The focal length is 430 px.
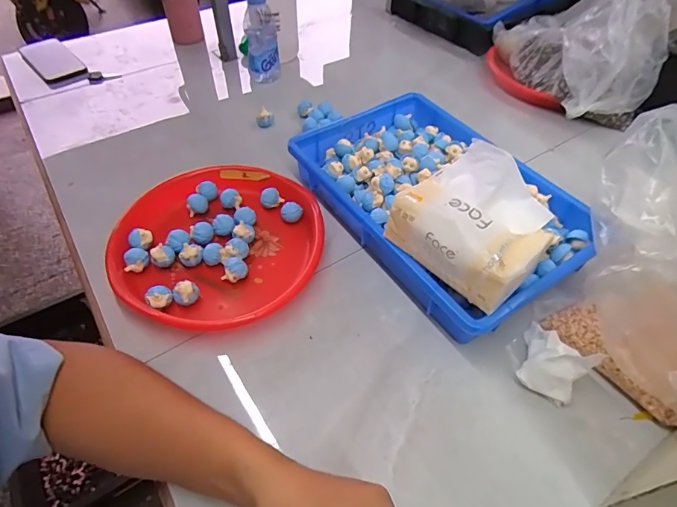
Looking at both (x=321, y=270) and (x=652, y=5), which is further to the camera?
(x=652, y=5)

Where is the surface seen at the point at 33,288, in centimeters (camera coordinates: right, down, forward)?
(-95.1, 10.8, 132.7)

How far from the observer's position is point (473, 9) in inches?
33.48

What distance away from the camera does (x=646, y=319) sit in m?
0.405

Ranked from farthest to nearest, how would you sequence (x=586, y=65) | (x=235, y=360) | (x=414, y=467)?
(x=586, y=65) > (x=235, y=360) > (x=414, y=467)

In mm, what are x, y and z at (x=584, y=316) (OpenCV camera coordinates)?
(259, 66, 458)

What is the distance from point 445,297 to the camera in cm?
44.1

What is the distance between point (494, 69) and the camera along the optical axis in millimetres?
815

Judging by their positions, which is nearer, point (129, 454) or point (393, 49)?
point (129, 454)

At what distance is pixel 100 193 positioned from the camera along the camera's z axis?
59.5cm

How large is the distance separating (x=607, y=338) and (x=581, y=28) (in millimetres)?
560

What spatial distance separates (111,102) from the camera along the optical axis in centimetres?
75.2

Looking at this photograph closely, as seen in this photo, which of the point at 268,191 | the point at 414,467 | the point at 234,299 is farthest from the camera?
the point at 268,191

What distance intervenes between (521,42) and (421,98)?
0.896ft

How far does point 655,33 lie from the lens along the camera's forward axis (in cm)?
60.4

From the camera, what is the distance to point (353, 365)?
456 mm

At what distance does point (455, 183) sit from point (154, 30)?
0.751 meters

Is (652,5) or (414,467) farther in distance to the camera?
(652,5)

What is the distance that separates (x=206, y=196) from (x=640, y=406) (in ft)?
1.802

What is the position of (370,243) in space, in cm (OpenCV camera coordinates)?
(3.9, -1.3, 52.6)

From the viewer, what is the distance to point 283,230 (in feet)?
1.870

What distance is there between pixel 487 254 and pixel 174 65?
2.323 ft

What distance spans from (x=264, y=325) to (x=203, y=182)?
0.230 m
